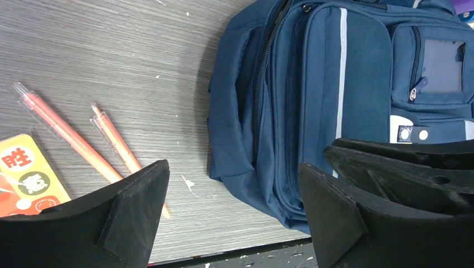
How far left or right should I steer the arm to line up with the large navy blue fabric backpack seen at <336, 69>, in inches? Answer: I need to move sideways to line up with the large navy blue fabric backpack seen at <336, 69>, and the move is 4.7 in right.
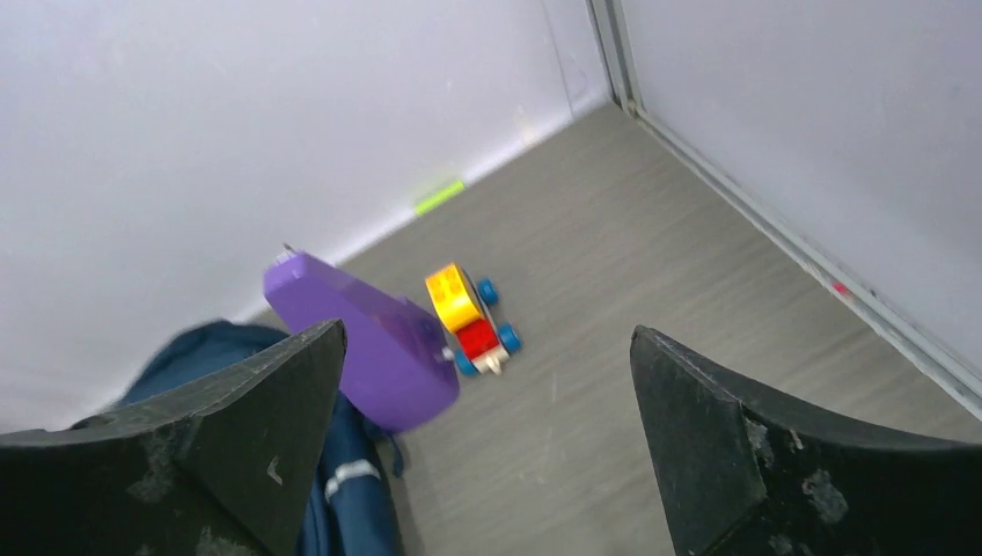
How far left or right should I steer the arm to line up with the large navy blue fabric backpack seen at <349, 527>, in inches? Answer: I need to move sideways to line up with the large navy blue fabric backpack seen at <349, 527>, and the move is 4.1 in left.
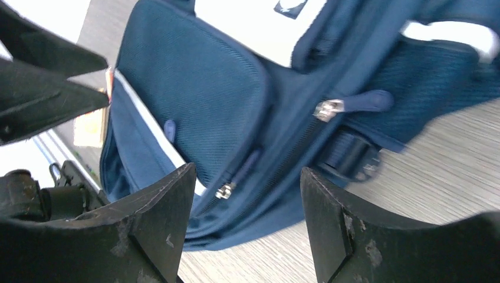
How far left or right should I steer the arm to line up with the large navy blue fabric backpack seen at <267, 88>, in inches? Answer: I need to move sideways to line up with the large navy blue fabric backpack seen at <267, 88>, and the move is 0.6 in right.
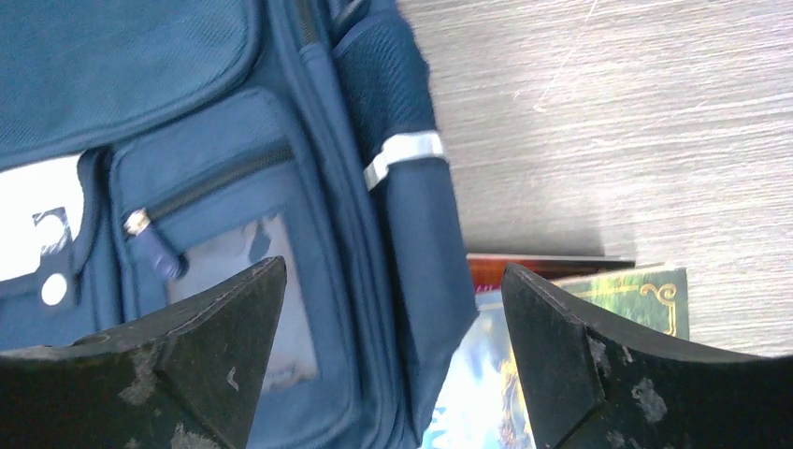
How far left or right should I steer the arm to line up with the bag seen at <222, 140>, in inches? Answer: I need to move sideways to line up with the bag seen at <222, 140>, and the move is 3.6 in left.
